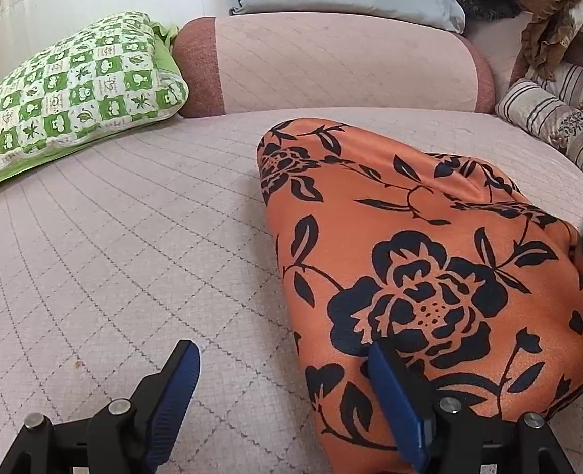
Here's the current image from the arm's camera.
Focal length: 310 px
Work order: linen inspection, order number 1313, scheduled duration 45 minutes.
### What's the depth to the green checked pillow at (65, 93)? Answer in centimeters. Reply in plain English.
The distance from the camera to the green checked pillow at (65, 93) is 36.1 cm.

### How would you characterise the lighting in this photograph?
Bright and fairly even

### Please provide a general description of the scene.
An orange fabric item with a dark floral pattern rests on a pale, quilted surface. Pillows and other soft furnishings are arranged towards the back, including a green and white patterned pillow on the left. Dark gripper fingers are visible at the bottom of the view.

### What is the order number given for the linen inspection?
The order number for the linen inspection is 1313.

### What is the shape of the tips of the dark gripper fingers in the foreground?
Rounded

